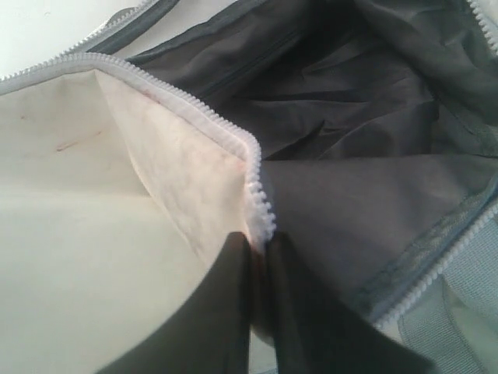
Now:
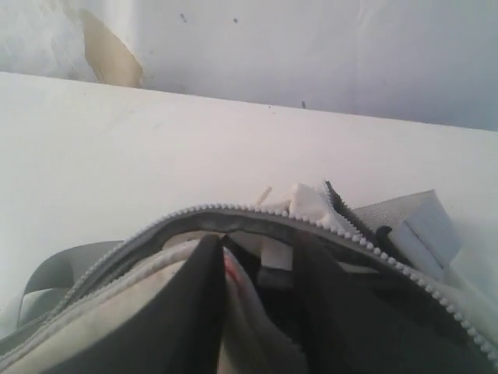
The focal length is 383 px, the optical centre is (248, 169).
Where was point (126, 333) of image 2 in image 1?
on the gripper
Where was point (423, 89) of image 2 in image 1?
out of view
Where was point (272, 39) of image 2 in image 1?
out of view
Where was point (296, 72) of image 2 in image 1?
out of view
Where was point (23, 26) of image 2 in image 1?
out of view
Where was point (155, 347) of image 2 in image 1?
on the gripper
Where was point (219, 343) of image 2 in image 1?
on the gripper
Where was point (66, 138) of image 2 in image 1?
out of view
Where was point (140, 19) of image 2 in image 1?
out of view
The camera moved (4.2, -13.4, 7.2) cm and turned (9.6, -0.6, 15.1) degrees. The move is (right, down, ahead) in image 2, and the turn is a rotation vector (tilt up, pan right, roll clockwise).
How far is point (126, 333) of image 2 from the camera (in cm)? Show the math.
Same point in image 1: it moves with the camera, so can't triangulate
Estimated depth ≈ 7.0 cm
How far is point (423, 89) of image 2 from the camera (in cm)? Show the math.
Same point in image 1: out of view, so can't triangulate
Estimated depth ≈ 43.3 cm
